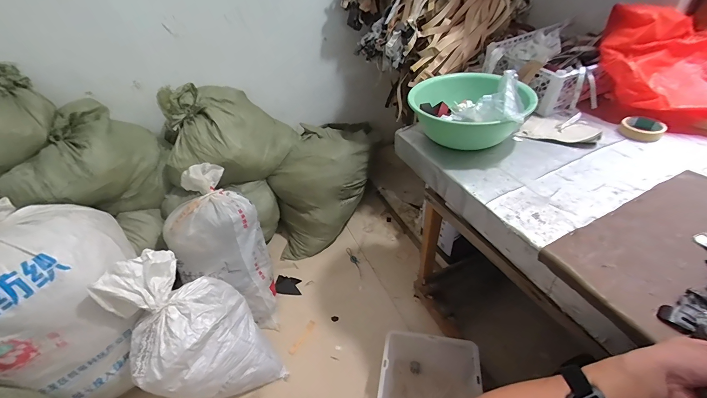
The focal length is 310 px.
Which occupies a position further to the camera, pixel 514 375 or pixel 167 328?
pixel 514 375

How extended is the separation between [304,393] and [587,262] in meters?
0.980

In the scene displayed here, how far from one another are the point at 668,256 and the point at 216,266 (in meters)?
1.267

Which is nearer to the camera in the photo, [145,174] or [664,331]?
[664,331]

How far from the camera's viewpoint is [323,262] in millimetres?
1498

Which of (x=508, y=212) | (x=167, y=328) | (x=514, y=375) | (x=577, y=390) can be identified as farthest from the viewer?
(x=514, y=375)

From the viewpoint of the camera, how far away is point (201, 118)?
1.323 meters

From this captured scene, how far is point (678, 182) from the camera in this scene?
0.663 m

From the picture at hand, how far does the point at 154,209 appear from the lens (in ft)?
4.410

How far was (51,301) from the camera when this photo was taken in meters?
0.863

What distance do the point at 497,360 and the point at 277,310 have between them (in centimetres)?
91.2

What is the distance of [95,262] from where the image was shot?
37.02 inches

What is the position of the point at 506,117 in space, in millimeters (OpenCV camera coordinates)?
(355, -188, 712)

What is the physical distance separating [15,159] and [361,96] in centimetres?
147.0

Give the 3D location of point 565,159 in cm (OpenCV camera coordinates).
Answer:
(53.3, -10.0, 77.0)

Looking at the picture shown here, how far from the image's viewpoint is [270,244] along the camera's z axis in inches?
62.09

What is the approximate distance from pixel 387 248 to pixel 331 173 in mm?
470

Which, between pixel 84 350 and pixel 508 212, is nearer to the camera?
pixel 508 212

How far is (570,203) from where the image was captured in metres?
0.657

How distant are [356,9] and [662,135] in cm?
124.5

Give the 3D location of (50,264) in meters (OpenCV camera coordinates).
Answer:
(-0.856, 0.185, 0.867)

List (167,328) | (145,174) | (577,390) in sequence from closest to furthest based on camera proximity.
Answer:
1. (577,390)
2. (167,328)
3. (145,174)

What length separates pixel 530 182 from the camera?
0.709 m
